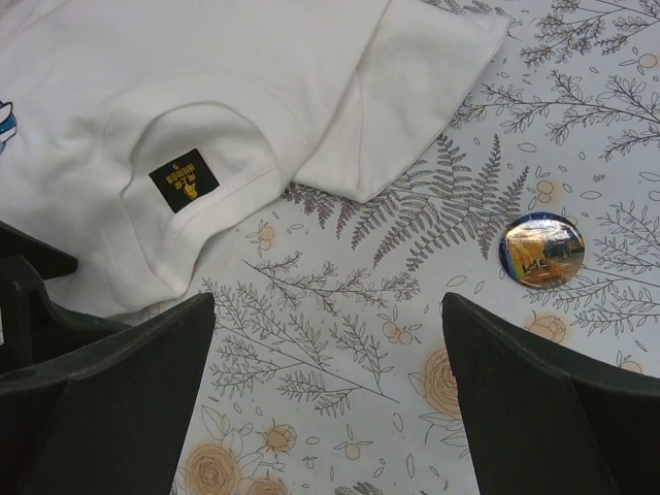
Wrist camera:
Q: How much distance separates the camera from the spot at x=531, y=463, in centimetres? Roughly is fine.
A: I'd say 8 centimetres.
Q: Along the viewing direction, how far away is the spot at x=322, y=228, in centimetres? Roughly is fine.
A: Looks like 27 centimetres.
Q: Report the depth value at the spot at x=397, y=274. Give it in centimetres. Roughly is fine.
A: 25 centimetres.
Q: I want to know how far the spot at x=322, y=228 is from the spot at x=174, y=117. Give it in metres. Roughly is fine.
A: I'd say 0.13 metres.
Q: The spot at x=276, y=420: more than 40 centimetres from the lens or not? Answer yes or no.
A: no
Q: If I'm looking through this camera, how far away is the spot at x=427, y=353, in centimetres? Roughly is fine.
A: 24 centimetres from the camera.
